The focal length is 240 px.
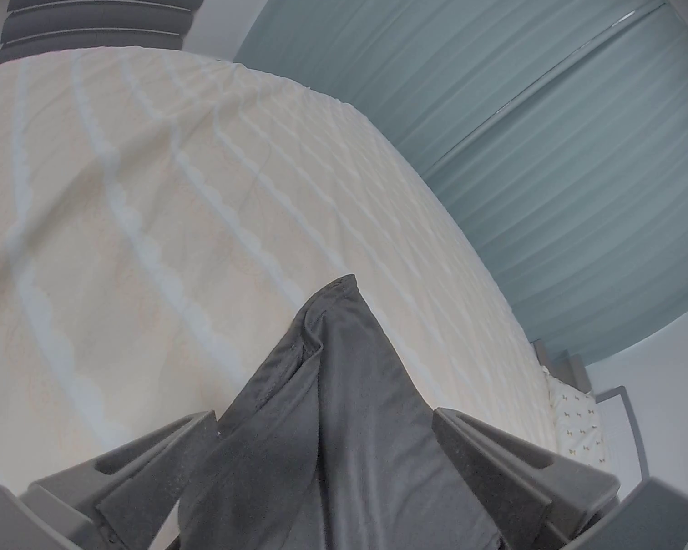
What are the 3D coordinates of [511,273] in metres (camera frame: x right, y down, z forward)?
(0.966, -0.028, 1.221)

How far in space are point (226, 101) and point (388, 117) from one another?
1.179 metres

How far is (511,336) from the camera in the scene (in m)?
0.717

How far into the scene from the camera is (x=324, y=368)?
160 millimetres

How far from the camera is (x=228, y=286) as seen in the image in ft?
0.503

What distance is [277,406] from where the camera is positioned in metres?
0.120

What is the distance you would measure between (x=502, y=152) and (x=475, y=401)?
4.061ft

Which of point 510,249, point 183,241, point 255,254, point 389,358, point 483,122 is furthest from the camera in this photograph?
point 510,249

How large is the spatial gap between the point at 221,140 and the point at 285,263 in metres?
0.175

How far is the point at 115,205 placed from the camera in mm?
120

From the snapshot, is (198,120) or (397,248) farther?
(397,248)

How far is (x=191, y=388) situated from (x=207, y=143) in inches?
9.55

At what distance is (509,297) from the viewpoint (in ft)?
4.190

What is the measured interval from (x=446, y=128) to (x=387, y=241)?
111.7cm

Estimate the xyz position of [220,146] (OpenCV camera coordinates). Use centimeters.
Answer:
(-13.3, -14.6, 22.6)

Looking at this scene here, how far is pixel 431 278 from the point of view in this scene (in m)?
0.414

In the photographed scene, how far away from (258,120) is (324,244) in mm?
240

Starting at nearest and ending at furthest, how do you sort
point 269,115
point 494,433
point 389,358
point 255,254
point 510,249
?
point 494,433, point 255,254, point 389,358, point 269,115, point 510,249

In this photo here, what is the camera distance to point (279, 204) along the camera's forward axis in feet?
0.785

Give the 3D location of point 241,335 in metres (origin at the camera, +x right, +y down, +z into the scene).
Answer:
(-0.067, 0.039, 0.142)

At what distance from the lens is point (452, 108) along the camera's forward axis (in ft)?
3.398

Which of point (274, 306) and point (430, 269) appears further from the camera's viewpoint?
point (430, 269)

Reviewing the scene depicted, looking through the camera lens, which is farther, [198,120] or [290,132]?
[290,132]
